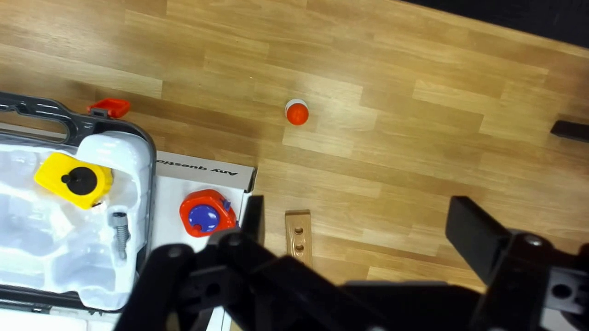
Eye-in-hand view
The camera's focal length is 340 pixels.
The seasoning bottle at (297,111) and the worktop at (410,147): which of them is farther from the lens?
The worktop sits farther back.
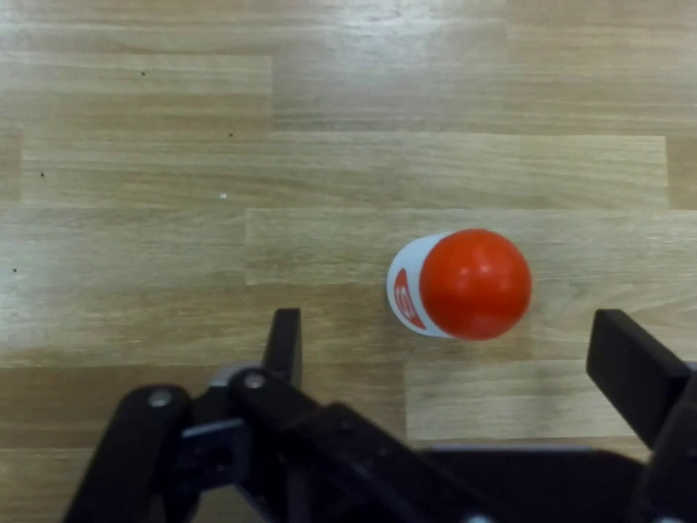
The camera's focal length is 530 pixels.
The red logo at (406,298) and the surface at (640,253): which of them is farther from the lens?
The surface at (640,253) sits farther back.
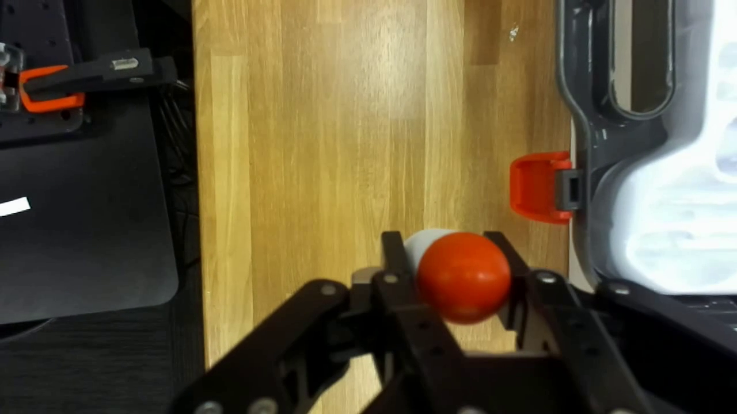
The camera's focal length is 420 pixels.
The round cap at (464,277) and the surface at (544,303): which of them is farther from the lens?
The round cap at (464,277) sits farther back.
